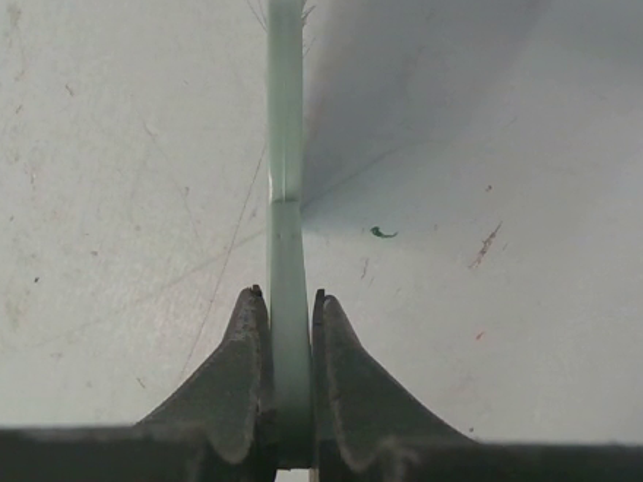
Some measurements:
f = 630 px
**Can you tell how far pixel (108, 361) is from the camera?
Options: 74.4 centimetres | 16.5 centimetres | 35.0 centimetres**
35.0 centimetres

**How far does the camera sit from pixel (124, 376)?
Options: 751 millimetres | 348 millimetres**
348 millimetres

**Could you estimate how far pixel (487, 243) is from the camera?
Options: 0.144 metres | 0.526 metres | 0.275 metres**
0.275 metres

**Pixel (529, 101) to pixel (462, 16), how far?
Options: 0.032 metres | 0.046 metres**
0.046 metres

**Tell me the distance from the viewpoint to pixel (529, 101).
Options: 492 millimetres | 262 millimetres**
262 millimetres

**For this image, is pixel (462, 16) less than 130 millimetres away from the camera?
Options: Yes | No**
No

